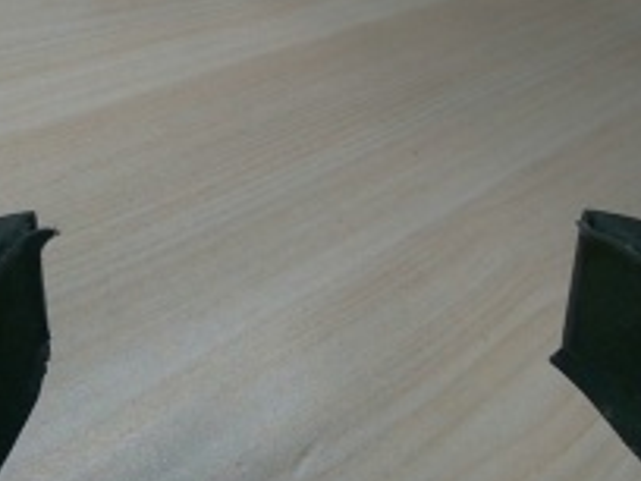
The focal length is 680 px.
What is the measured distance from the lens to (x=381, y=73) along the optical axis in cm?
23.3

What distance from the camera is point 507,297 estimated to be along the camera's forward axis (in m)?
0.181

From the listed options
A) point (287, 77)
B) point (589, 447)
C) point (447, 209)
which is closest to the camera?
point (589, 447)

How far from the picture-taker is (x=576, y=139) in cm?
23.5

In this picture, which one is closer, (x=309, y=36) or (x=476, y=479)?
(x=476, y=479)

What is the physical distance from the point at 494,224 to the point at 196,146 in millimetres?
87

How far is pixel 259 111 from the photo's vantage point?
20.4cm

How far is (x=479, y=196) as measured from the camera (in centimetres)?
20.4

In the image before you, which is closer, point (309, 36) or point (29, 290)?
point (29, 290)

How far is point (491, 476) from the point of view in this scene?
0.484 feet

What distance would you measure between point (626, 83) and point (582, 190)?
76mm

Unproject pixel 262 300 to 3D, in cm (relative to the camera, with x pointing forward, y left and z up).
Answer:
(16.0, 1.4, -1.4)

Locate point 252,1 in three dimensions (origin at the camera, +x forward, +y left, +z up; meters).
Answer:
(0.243, 0.025, 0.087)

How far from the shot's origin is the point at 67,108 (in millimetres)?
184

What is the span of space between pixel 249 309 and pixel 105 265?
35 mm

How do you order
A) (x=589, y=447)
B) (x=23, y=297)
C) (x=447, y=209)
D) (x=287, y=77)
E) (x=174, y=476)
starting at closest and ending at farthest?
(x=23, y=297)
(x=174, y=476)
(x=589, y=447)
(x=447, y=209)
(x=287, y=77)

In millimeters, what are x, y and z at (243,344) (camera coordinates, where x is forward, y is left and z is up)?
(152, 17, -23)

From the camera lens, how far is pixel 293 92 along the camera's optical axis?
0.214 metres

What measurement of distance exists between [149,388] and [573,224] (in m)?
0.132

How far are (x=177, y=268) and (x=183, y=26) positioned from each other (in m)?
0.101

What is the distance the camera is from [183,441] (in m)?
0.134

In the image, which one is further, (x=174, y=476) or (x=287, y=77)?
(x=287, y=77)

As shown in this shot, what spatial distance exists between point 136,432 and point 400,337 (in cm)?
6.4
